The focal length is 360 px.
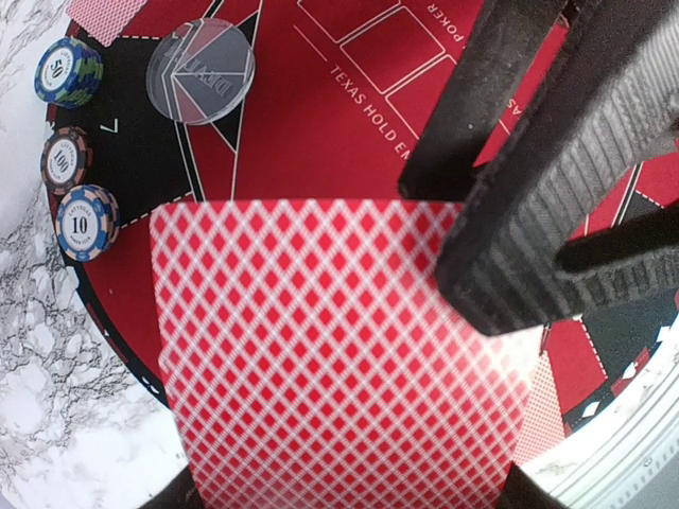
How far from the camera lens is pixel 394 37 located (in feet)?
0.538

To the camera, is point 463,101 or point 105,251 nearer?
point 463,101

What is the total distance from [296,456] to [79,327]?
8.40 inches

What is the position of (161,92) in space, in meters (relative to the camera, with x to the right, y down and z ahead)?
(-0.098, -0.090, 0.159)

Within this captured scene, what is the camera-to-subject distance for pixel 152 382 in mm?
193

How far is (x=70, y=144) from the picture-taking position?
0.518ft

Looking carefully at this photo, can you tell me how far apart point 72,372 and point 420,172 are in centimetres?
26.1

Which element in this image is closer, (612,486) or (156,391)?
(156,391)

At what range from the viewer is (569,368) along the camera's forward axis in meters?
0.197

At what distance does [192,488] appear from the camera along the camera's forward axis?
0.060 meters

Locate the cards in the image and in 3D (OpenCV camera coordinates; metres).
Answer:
[340, 362], at (-0.001, 0.015, 0.052)

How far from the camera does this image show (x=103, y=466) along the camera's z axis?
0.208 meters

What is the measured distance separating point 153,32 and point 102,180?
0.092 meters

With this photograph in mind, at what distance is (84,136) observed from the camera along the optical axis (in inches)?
6.39

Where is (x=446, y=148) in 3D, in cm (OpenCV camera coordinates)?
(2.0, -2.2, 6.7)

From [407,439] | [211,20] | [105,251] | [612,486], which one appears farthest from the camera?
[612,486]

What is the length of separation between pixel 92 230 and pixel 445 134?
0.183 metres

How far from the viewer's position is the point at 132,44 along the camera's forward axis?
0.159 meters
